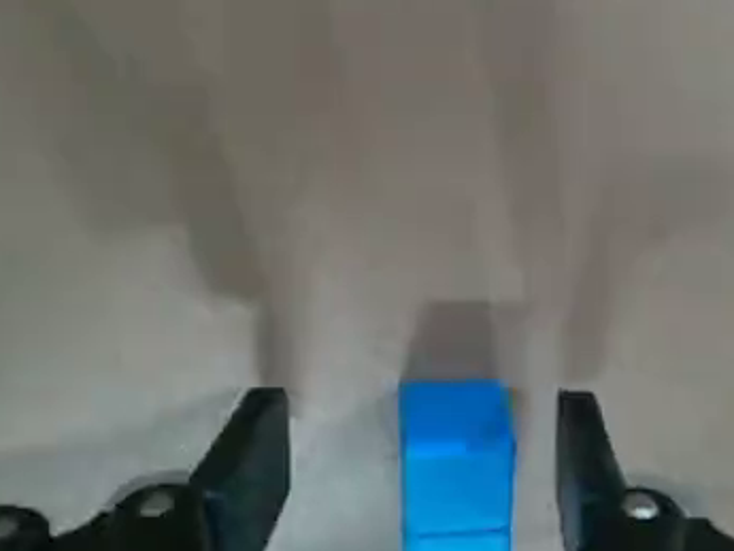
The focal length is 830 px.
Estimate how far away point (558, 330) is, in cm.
15.5
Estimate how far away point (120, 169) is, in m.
0.138
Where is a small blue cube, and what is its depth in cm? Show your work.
Location: (458, 447)
Edge pixels: (403, 497), (511, 497)
Size in pixels = 511 − 403 = 108 px
Real size ≈ 1.9 cm
Depth = focal length × real size / size in pixels = 830 × 1.9 / 108 = 14.6 cm
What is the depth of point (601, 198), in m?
0.147
